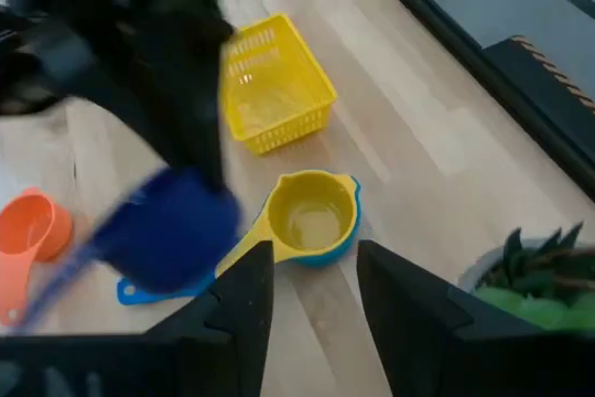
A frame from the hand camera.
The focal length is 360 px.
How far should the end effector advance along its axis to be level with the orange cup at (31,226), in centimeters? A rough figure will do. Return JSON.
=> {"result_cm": 26}
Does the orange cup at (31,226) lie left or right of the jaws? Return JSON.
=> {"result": "left"}
